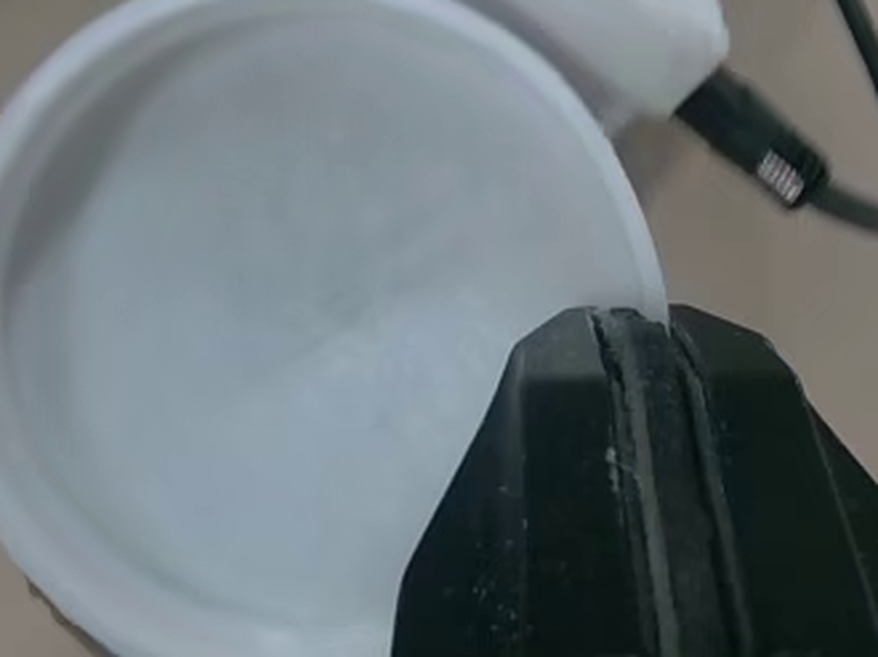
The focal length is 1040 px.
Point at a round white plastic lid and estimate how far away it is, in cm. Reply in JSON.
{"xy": [264, 227], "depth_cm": 10.4}
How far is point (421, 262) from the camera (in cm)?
10.8
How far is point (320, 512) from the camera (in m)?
0.106
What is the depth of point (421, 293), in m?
0.109
